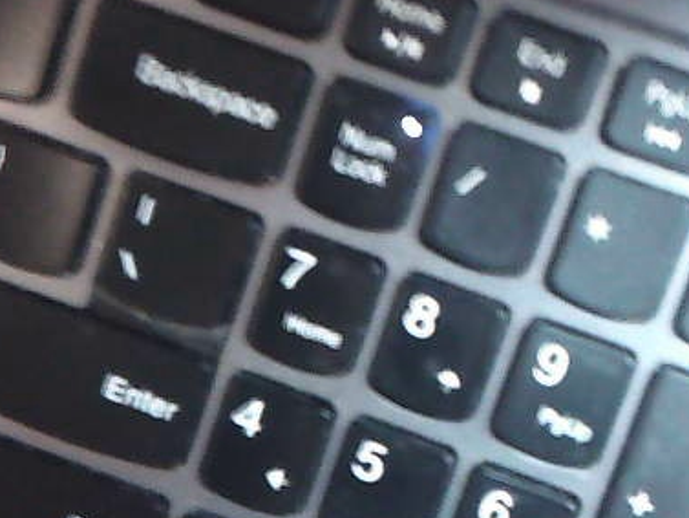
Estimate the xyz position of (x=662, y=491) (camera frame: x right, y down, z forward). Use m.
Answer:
(0.037, 0.027, 0.095)

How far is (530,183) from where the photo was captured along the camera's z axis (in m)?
0.095

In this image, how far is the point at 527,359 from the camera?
3.78 inches

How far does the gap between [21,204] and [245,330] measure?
0.103 ft

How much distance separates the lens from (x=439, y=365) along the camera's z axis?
9.8 cm

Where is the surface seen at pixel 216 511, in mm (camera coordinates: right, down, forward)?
(-16, 31, 105)

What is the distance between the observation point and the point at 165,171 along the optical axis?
102 mm

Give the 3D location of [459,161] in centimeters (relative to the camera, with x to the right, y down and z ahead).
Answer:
(1.3, -1.1, 9.6)

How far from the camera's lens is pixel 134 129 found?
0.102 m

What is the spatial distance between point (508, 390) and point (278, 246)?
0.032 m

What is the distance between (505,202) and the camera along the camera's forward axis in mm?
96

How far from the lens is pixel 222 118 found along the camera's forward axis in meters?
0.100

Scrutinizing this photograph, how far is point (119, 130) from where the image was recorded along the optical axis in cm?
10.2

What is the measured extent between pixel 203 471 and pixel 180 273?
0.081 feet

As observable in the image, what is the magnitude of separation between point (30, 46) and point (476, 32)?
5.3cm

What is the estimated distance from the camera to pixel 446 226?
3.82 inches

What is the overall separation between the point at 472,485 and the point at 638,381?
0.076ft
